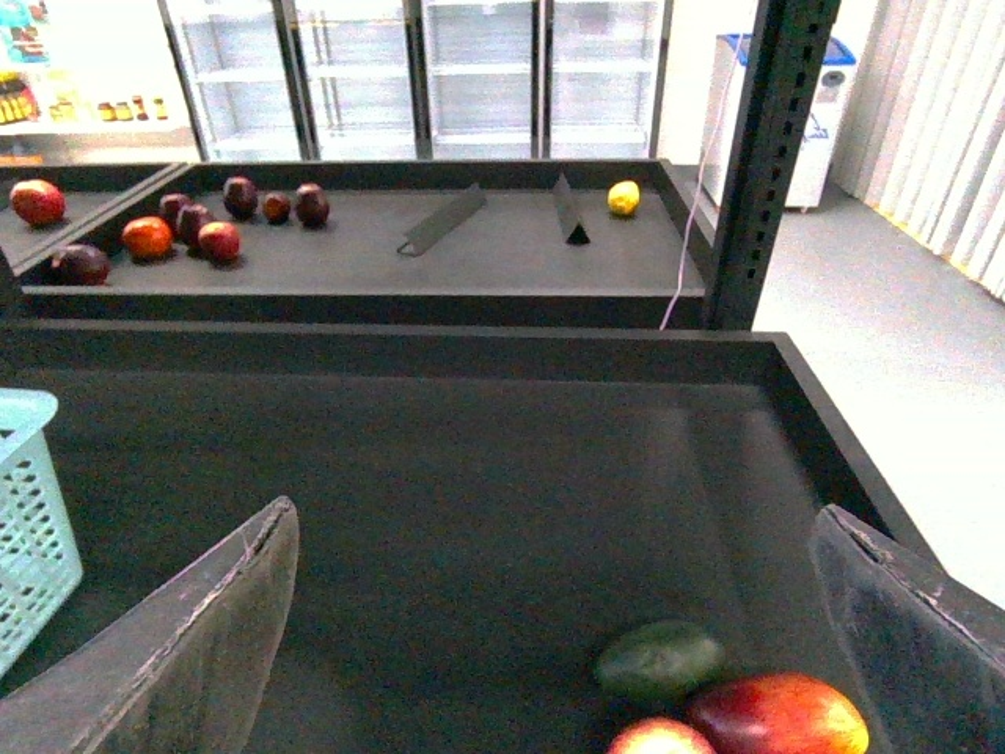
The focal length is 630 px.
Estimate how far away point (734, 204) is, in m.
0.781
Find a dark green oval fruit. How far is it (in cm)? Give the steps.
Pixel: (658, 660)
Endpoints: (605, 690), (713, 636)
Apparent span = sqrt((713 - 605)**2 + (690 - 636)**2) = 121 px
Physical span ~ 9.4 cm
Depth = focal length * physical span / apparent span = 630 * 9.4 / 121 = 48.9 cm
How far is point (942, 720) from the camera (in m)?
0.074
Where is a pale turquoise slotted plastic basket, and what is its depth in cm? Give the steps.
Pixel: (30, 519)
Endpoints: (41, 391), (41, 629)
Apparent span = 629 - 391 = 238 px
Physical span ~ 20.3 cm
Depth = focal length * physical span / apparent span = 630 * 20.3 / 238 = 53.7 cm
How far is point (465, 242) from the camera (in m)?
1.274
